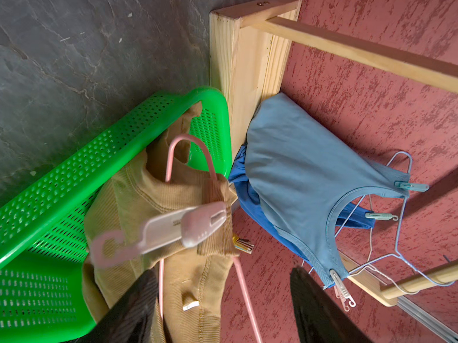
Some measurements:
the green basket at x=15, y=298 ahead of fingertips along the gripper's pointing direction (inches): 3.2
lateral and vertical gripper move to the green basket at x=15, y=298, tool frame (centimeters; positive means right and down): (-25.1, 15.1)
